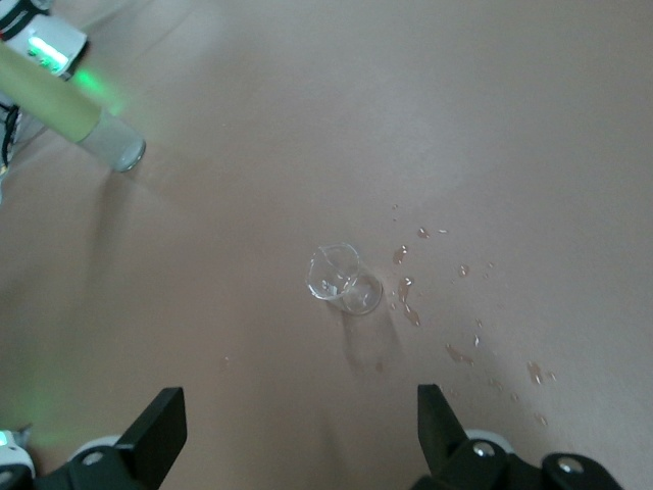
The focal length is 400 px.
Depth difference? point (257, 273) vs. point (225, 435).
(A) 6.1 cm (B) 10.4 cm
(A) 6.1 cm
Depth difference? point (90, 312) vs. point (610, 29).
(A) 11.4 cm (B) 18.5 cm
(B) 18.5 cm
Depth difference? point (283, 203) vs. point (322, 451).
(A) 13.5 cm (B) 58.7 cm (C) 28.2 cm (D) 122.4 cm
(A) 13.5 cm
how far between point (225, 435) and point (283, 203)
(A) 25.3 cm (B) 54.9 cm
(A) 25.3 cm
